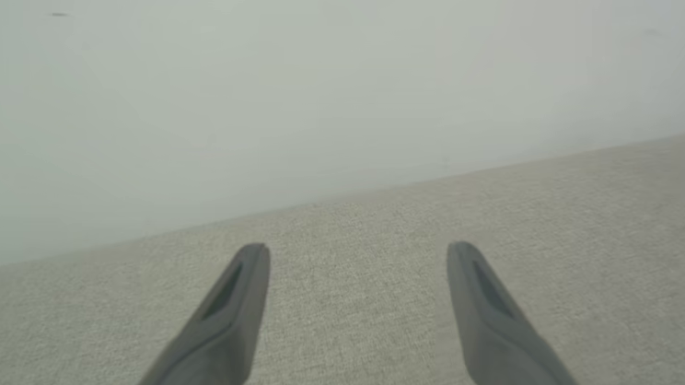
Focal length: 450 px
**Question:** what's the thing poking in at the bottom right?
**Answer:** It's a grey gripper finger.

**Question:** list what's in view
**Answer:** Two grey gripper fingers, a speckled grey-beige surface and a plain pale wall-like area behind it.

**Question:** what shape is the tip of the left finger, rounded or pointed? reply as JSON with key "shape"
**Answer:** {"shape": "rounded"}

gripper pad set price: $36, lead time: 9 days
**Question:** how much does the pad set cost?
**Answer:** The pad set costs $36.

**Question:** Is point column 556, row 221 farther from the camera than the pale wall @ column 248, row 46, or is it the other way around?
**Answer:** pale wall @ column 248, row 46

